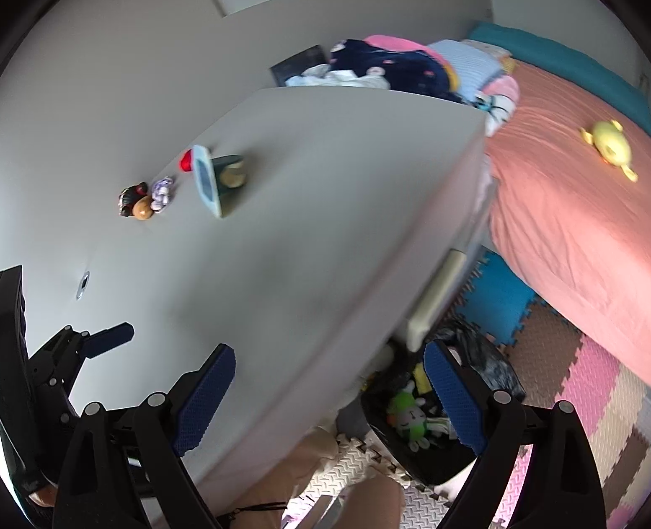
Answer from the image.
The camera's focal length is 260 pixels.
how far between point 264,365 and the grey desk at pixel 308,253
Answer:
Roughly 91 mm in a straight line.
how far between point 207,305 and the trash bin at pixel 494,370
Answer:
Roughly 663 mm in a straight line.
how far between the green toy at pixel 407,417 and point 336,160
Answer:
Roughly 715 mm in a straight line.
how far between point 332,390 and point 215,79
Answer:
Roughly 599 mm in a straight line.
